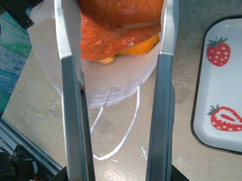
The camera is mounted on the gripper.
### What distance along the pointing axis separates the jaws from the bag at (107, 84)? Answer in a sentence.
Depth-wise, along the approach, the bag at (107, 84) lies in front of the fingers by 267 millimetres.

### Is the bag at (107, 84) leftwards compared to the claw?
yes

